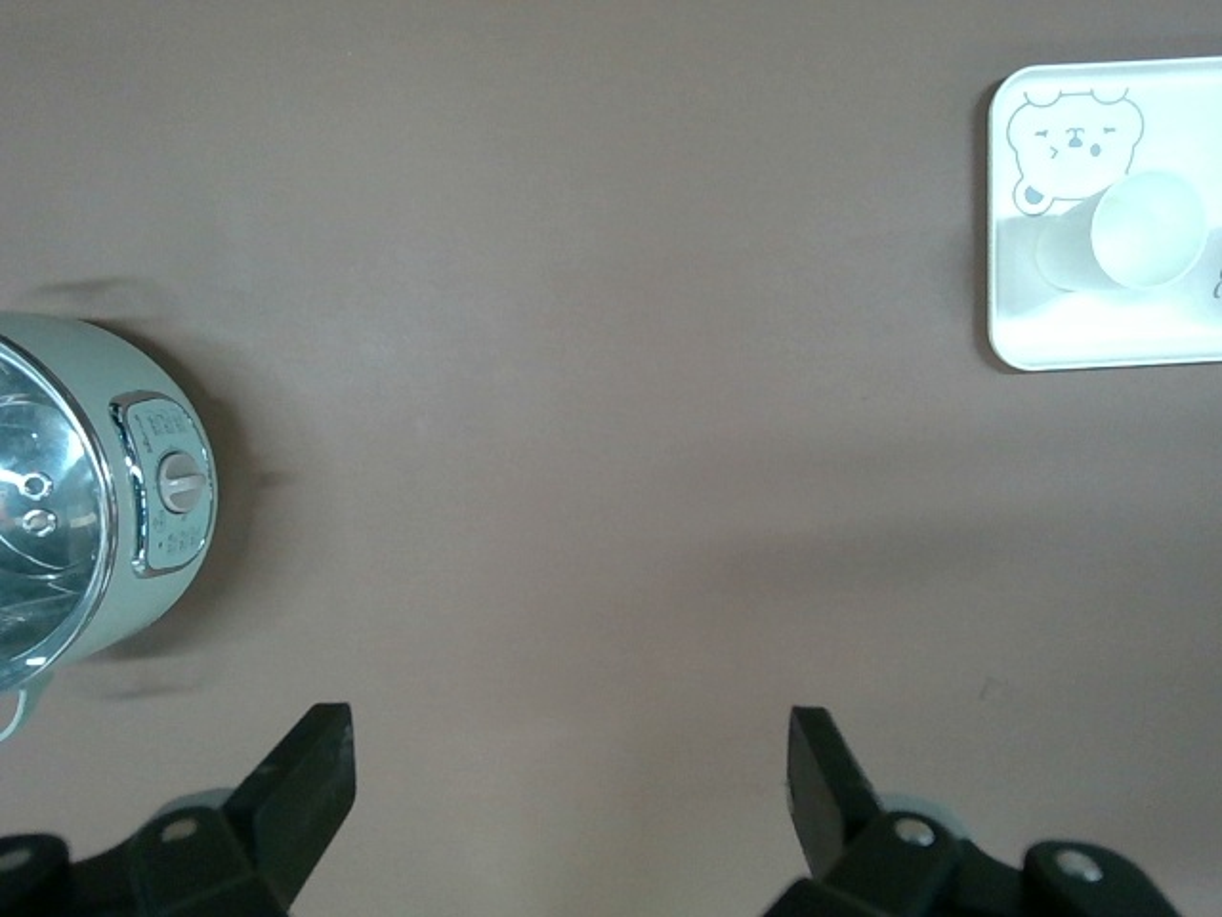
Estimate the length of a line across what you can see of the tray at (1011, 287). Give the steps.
True size ≈ 22.3 cm
Edge pixels: (1103, 63), (1103, 367)
Size in pixels = 367 − 63 = 304 px
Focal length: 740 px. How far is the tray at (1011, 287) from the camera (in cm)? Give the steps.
Distance from the camera = focal length × true size / size in pixels = 740 × 22.3 / 304 = 54.3 cm
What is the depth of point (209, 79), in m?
0.538
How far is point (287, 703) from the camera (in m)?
0.590
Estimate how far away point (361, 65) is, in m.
0.539
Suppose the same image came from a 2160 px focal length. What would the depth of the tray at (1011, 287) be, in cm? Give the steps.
Distance from the camera = focal length × true size / size in pixels = 2160 × 22.3 / 304 = 158.4 cm
